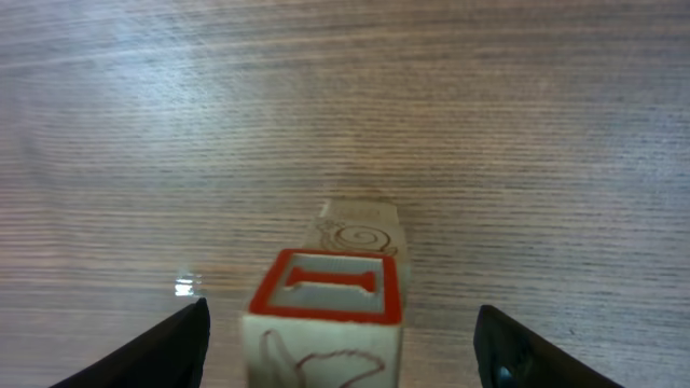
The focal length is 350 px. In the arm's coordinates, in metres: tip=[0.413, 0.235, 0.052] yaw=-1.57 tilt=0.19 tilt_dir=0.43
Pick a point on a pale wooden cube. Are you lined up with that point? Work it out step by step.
Pale wooden cube: at (321, 319)
Spot straight below the gripper: (353, 233)
Gap right in the image ≈ -0.001 m
Gap up in the image ≈ 0.017 m, after correcting for the viewing angle (in raw pixels, the point is below the landing spot)
Image right, in the arm's axes = (cos(yaw), sin(yaw)) = (cos(-1.57), sin(-1.57)) = (0.001, -1.000)
Image up, in the arm's axes = (-sin(yaw), cos(yaw)) = (1.000, 0.001)
Move = gap right * image right + gap up * image up = -0.001 * (0.001, -1.000) + 0.017 * (1.000, 0.001) = (0.017, 0.001) m
Target = tip + move = (0.413, 0.235) + (0.017, 0.001) = (0.430, 0.236) m
Distance to move = sqrt(0.017^2 + 0.001^2) = 0.017 m
Lined up (within 0.02 m)? 0.017 < 0.02, so yes
